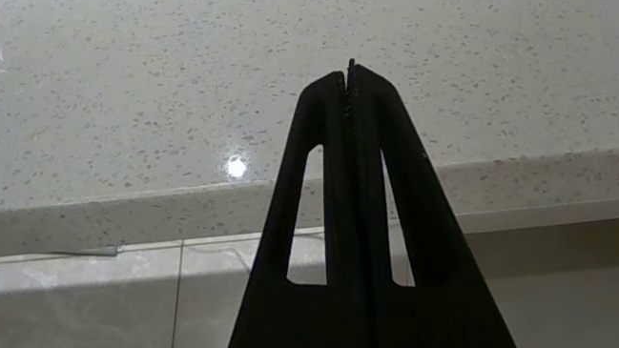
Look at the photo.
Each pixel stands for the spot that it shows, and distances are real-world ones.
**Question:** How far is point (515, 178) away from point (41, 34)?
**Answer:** roughly 0.310 m

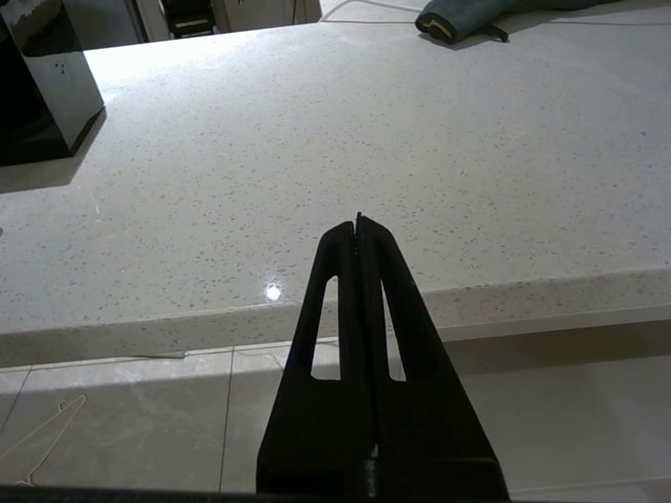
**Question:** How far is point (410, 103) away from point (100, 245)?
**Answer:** roughly 0.331 m

